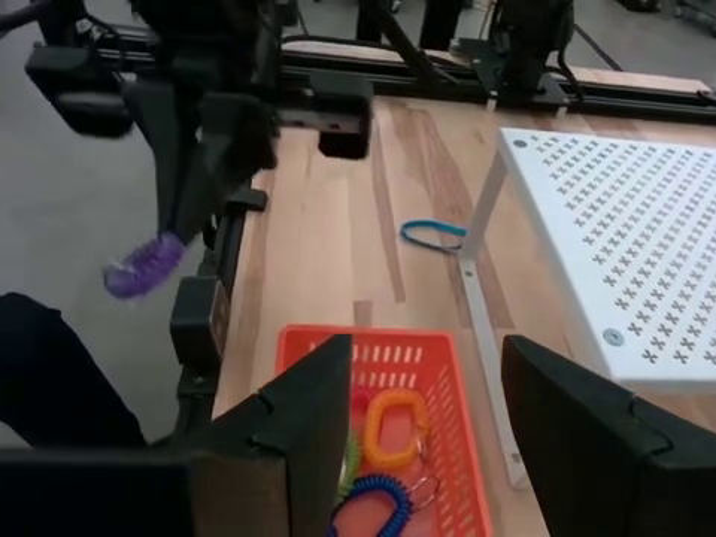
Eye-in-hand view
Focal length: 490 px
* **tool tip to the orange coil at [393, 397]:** 22.7 centimetres
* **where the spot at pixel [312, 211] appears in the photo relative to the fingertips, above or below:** above
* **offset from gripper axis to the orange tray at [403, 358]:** right: 0.3 centimetres, down: 11.3 centimetres
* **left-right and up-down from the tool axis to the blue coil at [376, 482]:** left: 1.4 centimetres, down: 16.5 centimetres
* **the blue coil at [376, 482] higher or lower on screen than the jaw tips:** lower
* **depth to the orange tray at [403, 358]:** 32.5 centimetres
